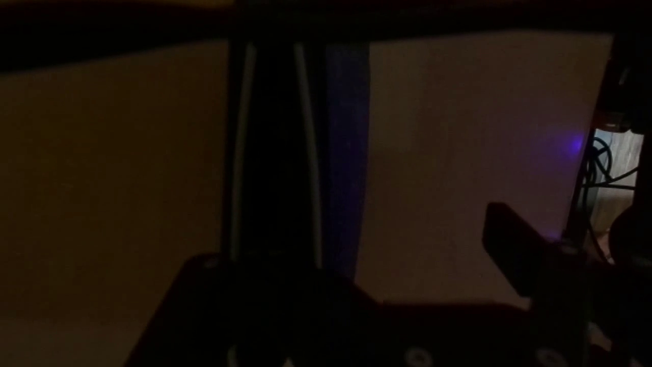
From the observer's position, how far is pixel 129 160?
22.2 centimetres

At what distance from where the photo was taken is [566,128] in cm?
30.8

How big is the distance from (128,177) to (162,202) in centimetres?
2.5

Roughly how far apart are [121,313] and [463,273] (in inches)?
10.03

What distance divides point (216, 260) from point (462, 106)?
22.8cm

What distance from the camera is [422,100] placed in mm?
267

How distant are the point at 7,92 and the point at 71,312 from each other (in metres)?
0.132

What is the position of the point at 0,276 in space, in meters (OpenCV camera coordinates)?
(-0.189, 0.053, 0.216)

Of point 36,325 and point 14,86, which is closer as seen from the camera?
point 14,86

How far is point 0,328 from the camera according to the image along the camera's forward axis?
0.727 ft

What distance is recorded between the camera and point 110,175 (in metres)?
0.221

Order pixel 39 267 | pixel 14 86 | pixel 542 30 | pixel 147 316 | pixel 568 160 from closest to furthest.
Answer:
pixel 14 86, pixel 39 267, pixel 147 316, pixel 542 30, pixel 568 160

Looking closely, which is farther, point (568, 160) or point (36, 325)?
point (568, 160)

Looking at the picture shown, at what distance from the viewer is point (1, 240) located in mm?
212

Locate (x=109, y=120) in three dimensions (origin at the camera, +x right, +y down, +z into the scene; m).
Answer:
(-0.126, -0.037, 0.215)

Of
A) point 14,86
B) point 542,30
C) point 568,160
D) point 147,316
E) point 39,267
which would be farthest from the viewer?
point 568,160

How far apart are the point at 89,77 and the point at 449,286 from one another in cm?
29.1

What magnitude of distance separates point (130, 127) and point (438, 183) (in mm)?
213

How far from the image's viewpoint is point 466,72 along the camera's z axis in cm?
27.2

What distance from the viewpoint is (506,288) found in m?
0.327

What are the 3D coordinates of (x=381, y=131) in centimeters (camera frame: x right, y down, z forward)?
(3.8, -3.8, 26.3)

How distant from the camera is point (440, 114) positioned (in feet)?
0.898

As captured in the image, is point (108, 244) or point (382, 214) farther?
point (382, 214)
